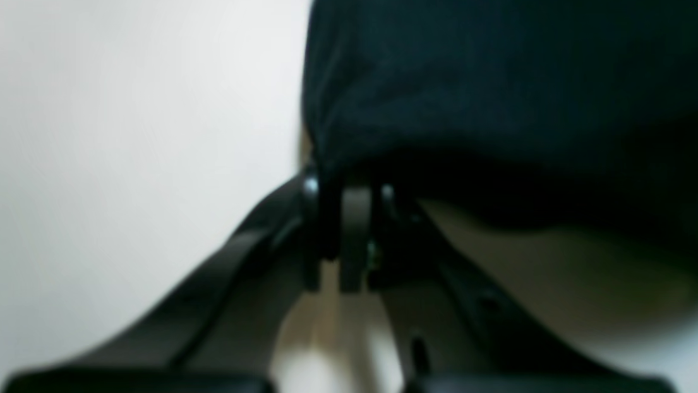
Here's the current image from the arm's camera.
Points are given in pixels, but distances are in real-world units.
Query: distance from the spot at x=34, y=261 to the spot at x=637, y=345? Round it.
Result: Estimated: 24 centimeters.
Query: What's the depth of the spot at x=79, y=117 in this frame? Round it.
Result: Roughly 15 centimeters from the viewpoint.
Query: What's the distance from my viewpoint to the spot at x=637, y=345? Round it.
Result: It's 12 centimeters away.
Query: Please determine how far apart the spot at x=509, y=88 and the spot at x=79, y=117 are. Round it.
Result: That's roughly 19 centimeters.
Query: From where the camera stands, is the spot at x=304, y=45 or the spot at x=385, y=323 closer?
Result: The spot at x=385, y=323 is closer to the camera.
